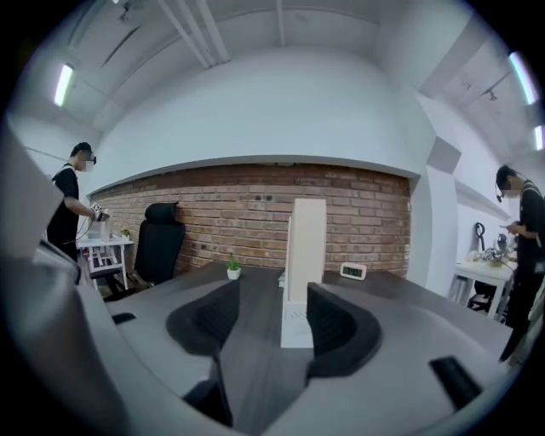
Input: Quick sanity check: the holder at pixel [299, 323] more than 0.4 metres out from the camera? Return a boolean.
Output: false
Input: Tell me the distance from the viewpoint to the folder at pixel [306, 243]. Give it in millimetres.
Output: 217 millimetres from the camera.
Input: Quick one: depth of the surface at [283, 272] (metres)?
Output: It's roughly 0.708 metres from the lens.
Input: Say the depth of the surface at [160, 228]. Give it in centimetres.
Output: The surface at [160, 228] sits about 76.3 centimetres away.
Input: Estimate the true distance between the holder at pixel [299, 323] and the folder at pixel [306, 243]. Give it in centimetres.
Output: Around 16.3 centimetres, point to point.
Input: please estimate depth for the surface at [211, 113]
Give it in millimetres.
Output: Depth: 749 millimetres.
